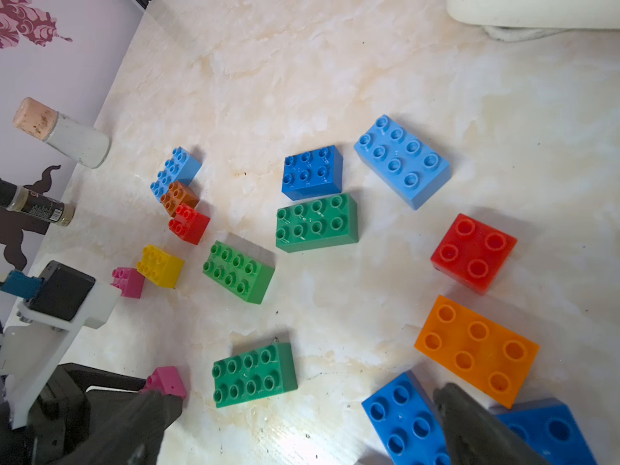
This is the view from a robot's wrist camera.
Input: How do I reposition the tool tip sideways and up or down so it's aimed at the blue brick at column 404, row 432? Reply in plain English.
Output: To face the blue brick at column 404, row 432 head-on, the hand should translate 2.1in to the right and 2.6in down.
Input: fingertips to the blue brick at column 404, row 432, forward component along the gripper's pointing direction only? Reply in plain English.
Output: The axial distance from the jaws to the blue brick at column 404, row 432 is 1.3in.
